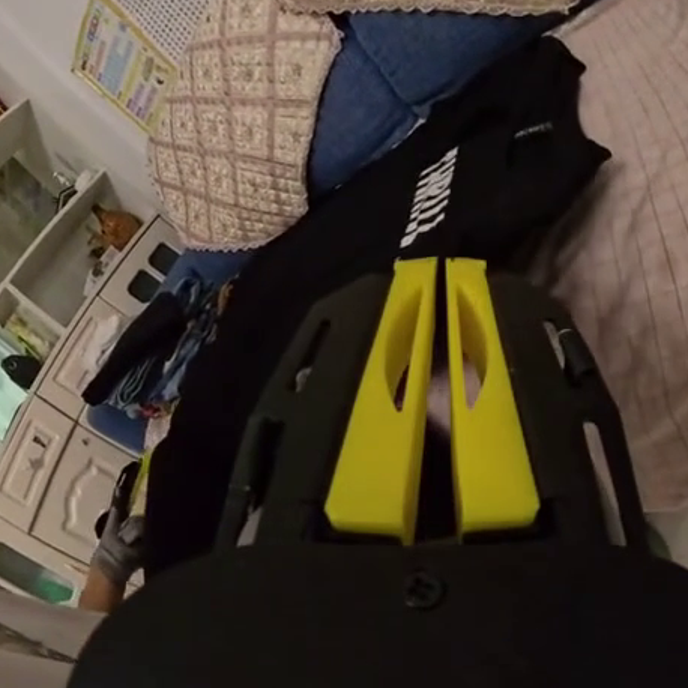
Find the depth of point x=281, y=11.
It's 33.2 in away.
Compute the depth of point x=673, y=206 in camera coordinates.
Point x=673, y=206 sits about 9.2 in away.
How far off is point x=547, y=460 from whoever took this picture?
Approximately 2.5 in.
Estimate how far from the lens point x=248, y=323 is.
I'd say 37.6 in.
Point x=153, y=430 — depth?
55.4 in or so.
Depth to point x=332, y=217, please.
35.9 in from the camera.
